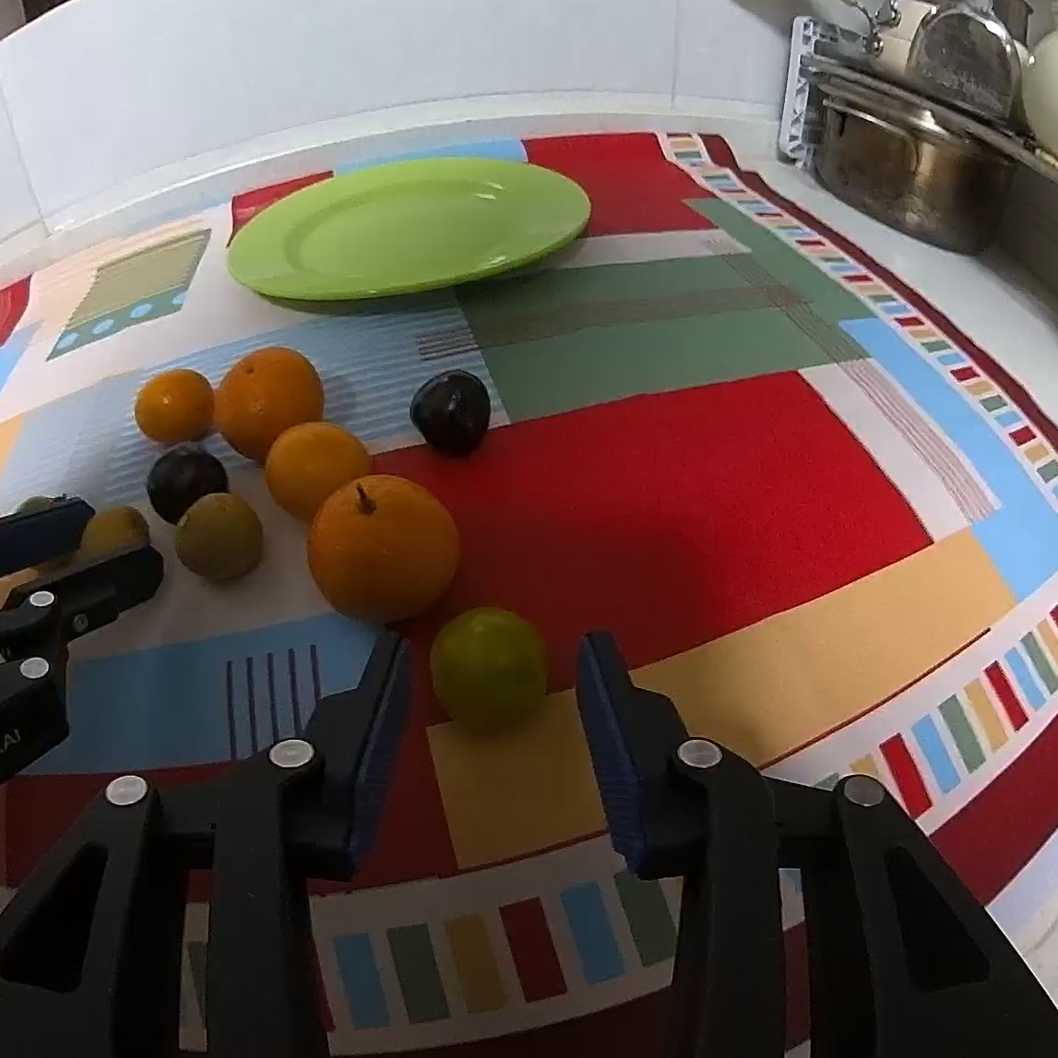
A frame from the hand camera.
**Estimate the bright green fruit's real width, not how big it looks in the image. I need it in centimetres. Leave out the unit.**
2.7

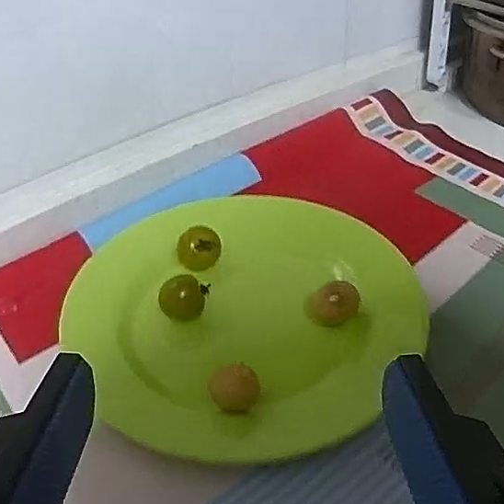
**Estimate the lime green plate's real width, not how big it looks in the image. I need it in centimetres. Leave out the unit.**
21.7

